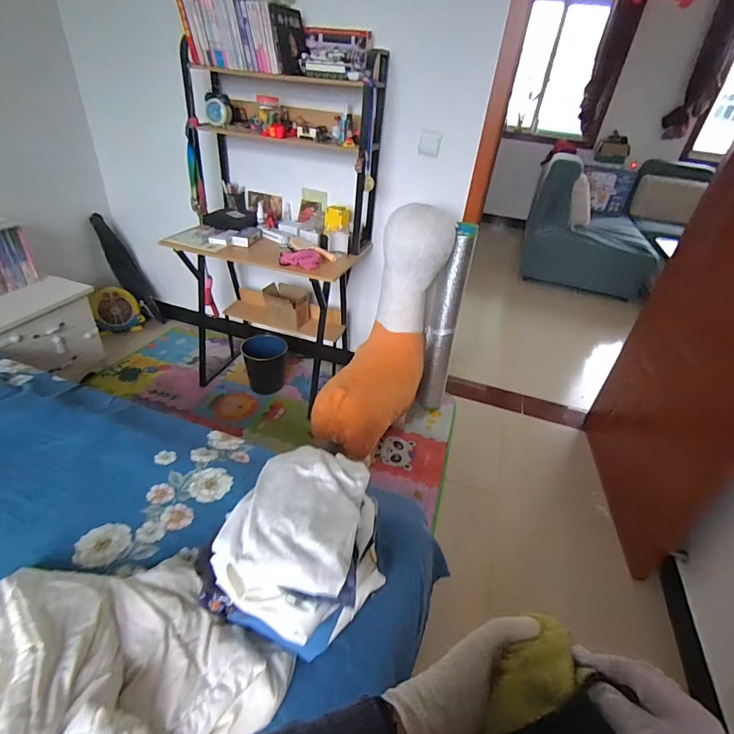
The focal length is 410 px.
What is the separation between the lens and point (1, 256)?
160.5 centimetres

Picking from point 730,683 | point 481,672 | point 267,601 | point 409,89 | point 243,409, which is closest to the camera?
point 481,672

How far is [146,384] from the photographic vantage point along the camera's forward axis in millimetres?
2042

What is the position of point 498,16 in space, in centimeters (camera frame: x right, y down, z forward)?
(42.6, -113.0, 133.3)

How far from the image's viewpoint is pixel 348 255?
67.53 inches

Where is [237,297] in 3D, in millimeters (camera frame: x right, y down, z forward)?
(-672, -362, 2149)

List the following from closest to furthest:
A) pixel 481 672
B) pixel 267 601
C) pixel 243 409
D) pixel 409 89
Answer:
pixel 481 672, pixel 267 601, pixel 409 89, pixel 243 409

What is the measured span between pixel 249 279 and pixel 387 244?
2.692 feet

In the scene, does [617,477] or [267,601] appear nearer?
[267,601]

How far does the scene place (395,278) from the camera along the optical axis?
5.344ft

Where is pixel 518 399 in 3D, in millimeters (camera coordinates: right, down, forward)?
(792, 172, 2159)

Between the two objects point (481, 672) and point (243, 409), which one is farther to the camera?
point (243, 409)

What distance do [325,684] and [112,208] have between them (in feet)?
7.646

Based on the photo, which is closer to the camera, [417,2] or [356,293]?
[417,2]

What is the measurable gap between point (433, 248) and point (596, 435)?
118.1 centimetres

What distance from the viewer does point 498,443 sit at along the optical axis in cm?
202.0

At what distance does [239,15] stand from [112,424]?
1412mm

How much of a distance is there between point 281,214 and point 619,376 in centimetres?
168.7

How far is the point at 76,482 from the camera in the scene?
43.72 inches

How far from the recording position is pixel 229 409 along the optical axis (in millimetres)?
1855

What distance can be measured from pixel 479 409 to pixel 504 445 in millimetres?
223

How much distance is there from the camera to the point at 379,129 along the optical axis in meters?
1.649

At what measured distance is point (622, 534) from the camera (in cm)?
155.7
